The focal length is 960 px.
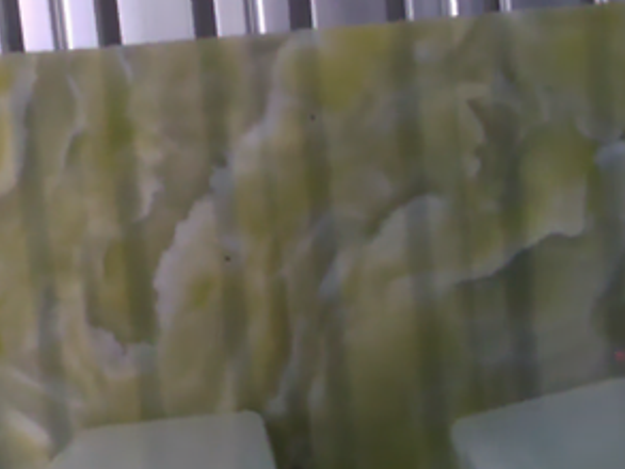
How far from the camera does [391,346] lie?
407 millimetres

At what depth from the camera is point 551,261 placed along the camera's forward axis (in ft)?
1.348

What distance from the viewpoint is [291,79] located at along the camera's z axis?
1.305ft

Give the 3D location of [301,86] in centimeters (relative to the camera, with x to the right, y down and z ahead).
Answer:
(-0.5, -6.1, 39.8)

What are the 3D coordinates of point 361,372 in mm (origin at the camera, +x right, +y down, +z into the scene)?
(21, 58, 407)

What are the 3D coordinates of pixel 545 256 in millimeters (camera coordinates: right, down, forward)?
(97, 9, 411)

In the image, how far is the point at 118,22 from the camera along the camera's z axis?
0.393m

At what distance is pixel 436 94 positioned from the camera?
40.3 centimetres

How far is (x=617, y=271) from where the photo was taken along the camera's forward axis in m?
0.413

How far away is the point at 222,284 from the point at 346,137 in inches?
3.14

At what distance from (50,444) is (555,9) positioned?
0.276 m

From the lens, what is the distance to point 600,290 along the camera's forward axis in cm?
41.3

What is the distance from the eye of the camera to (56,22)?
390 millimetres

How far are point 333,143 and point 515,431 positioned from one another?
0.447 feet

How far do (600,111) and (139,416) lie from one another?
230mm

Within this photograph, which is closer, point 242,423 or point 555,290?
point 242,423

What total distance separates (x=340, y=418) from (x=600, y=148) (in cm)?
15.6

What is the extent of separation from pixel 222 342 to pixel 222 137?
0.085 meters

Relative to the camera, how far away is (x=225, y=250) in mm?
399
